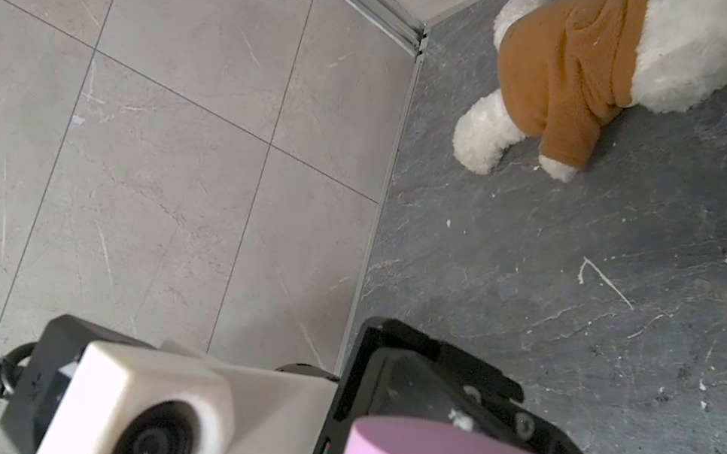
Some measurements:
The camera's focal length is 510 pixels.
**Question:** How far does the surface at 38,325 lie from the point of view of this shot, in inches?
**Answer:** 23.1 inches

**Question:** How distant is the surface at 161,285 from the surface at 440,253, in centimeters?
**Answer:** 37.5 centimeters

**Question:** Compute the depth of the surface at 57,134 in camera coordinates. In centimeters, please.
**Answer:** 61.4 centimeters

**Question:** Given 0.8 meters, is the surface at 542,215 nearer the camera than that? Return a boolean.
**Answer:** true

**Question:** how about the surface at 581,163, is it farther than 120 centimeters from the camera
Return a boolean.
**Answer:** false

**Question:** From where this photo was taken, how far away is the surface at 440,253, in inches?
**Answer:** 25.8 inches

